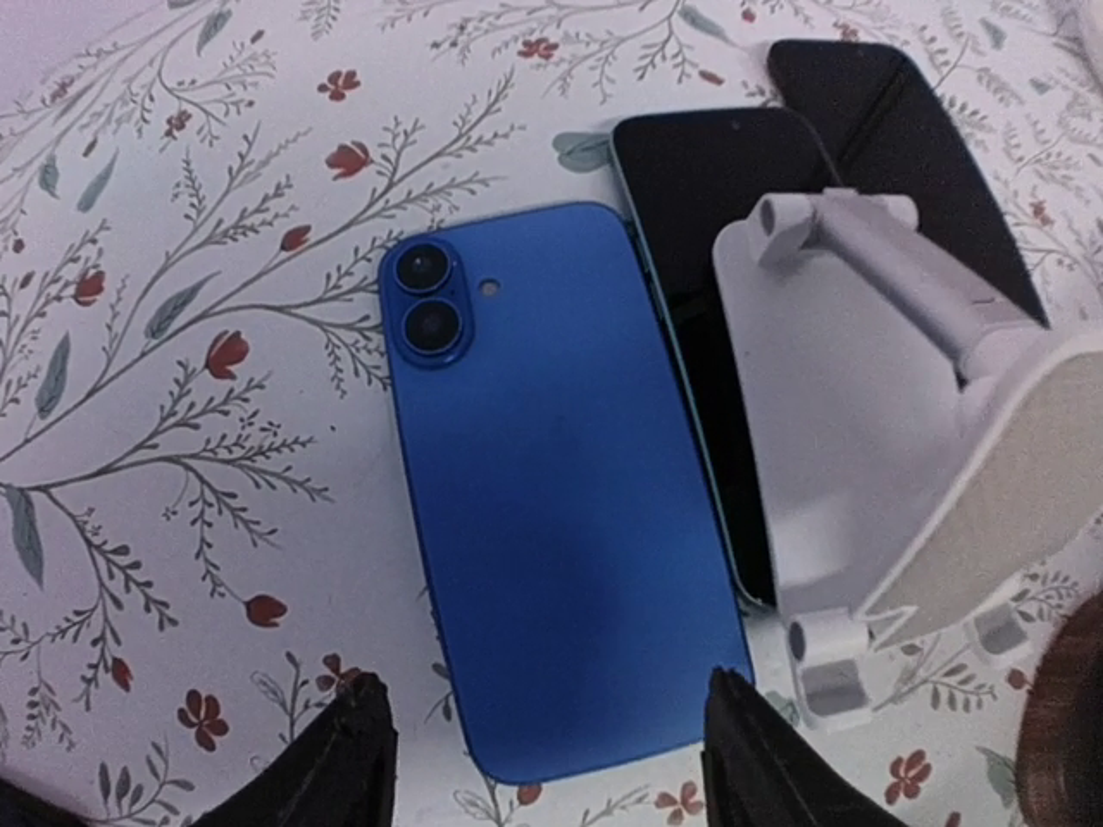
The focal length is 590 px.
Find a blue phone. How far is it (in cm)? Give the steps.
Location: (573, 550)
Opposite edges: (417, 523), (699, 457)
Size in pixels = √((699 - 417)² + (523 - 457)²) = 290 px
Physical size ≈ 7.0 cm
Depth = focal length × physical size / size in pixels = 590 × 7.0 / 290 = 14.2 cm
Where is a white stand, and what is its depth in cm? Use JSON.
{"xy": [928, 422], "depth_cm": 12.9}
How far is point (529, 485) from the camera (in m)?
0.139
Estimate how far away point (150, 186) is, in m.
0.175
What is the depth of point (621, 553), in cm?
13.5
